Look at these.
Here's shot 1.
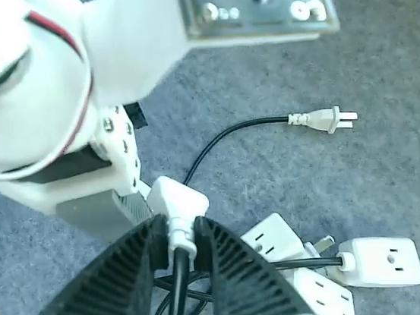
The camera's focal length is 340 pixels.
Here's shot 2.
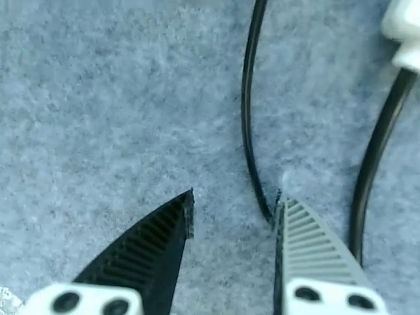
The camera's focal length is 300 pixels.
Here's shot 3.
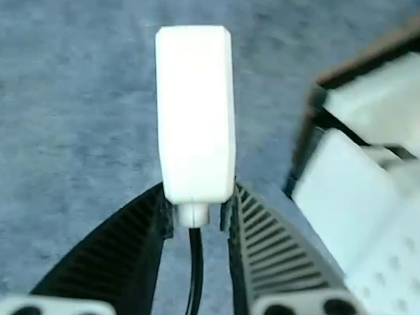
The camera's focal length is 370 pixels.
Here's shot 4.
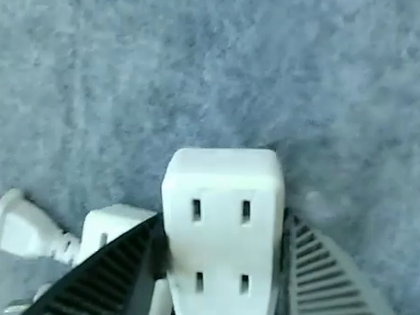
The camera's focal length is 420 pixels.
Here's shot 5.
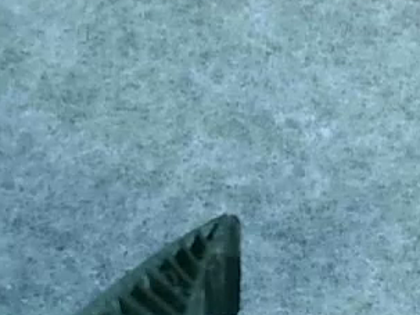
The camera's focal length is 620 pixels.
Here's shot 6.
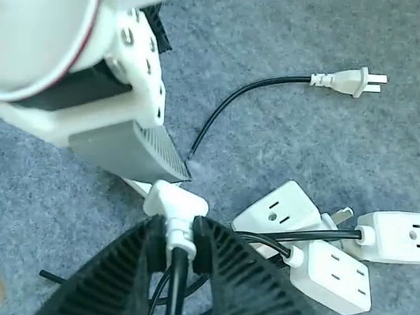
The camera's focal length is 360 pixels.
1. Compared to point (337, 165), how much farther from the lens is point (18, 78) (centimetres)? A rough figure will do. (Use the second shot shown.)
4
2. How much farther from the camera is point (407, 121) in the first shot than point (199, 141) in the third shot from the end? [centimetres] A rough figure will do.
16
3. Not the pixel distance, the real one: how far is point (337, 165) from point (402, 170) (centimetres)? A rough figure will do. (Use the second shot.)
2
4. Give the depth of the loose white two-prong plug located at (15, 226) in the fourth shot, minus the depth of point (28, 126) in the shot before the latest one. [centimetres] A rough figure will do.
-3
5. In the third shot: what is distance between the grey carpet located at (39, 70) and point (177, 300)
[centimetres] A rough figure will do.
17
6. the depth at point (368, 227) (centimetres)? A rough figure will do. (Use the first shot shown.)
26
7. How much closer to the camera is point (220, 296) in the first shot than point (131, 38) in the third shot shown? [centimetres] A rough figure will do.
5
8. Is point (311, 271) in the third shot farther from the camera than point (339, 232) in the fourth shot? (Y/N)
N
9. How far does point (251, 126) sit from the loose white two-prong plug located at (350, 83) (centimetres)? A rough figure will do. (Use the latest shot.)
8
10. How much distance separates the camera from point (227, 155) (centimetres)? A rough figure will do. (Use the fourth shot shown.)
11
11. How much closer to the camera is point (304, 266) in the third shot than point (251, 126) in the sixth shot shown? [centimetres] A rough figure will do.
17
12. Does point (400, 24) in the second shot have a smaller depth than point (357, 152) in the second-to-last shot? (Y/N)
Y
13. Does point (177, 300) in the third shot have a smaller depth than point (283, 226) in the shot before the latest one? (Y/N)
N
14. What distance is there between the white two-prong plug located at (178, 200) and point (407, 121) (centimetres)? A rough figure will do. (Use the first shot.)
26
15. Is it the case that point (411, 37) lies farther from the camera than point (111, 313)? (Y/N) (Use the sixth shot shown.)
Y
